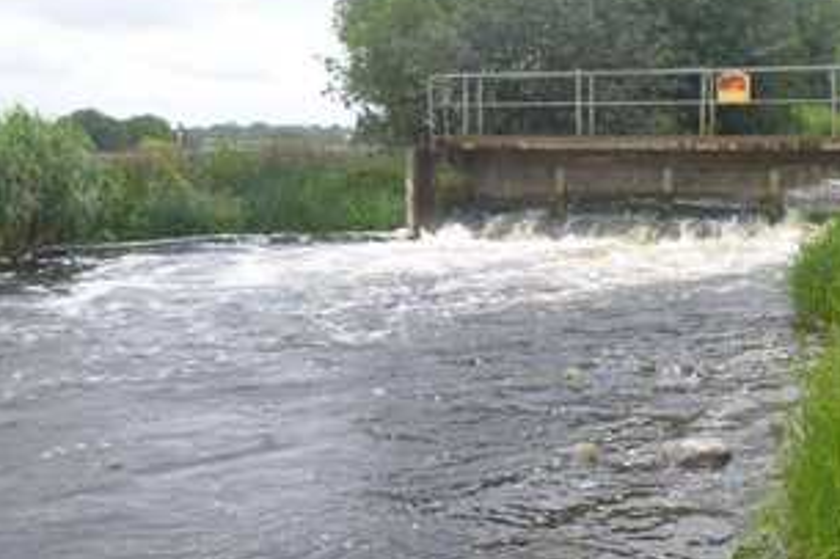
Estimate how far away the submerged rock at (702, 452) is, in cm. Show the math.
Endpoints: (664, 453), (733, 453)
True size ≈ 37.4 cm
Size in pixels = 733 - 664 = 69 px
Focal length ≈ 1260 px
Depth = focal length * true size / size in pixels = 1260 * 37.4 / 69 = 683.0 cm
